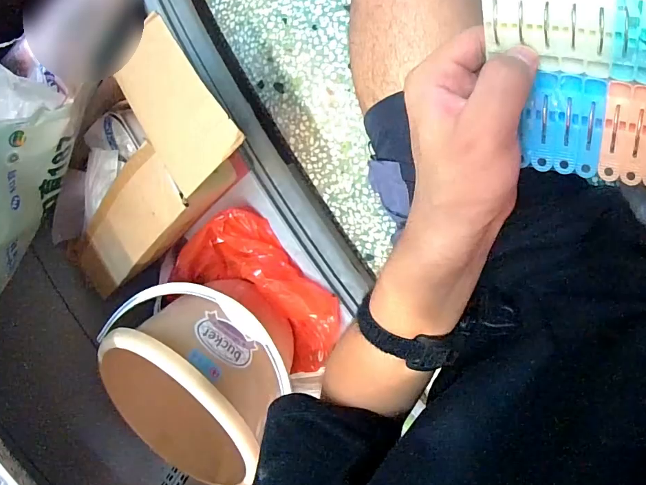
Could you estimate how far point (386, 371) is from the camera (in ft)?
1.01

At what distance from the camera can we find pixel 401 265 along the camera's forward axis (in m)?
0.25

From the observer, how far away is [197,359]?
622 mm

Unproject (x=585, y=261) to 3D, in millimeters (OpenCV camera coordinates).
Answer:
(212, 15, 297)

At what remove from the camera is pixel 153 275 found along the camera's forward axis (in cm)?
78.3

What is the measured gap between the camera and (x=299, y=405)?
1.076 feet

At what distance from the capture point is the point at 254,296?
2.652ft

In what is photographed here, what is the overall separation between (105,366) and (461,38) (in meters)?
0.88

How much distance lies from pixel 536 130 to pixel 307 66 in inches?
26.02

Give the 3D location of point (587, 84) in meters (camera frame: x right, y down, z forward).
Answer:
(0.124, -0.082, 0.169)

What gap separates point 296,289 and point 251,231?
0.13m

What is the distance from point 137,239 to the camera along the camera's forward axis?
2.281 ft

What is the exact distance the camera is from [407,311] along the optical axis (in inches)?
10.47

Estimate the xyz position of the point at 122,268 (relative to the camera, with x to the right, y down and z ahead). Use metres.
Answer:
(-0.392, 0.042, 0.747)

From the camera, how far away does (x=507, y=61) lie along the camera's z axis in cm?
16.4
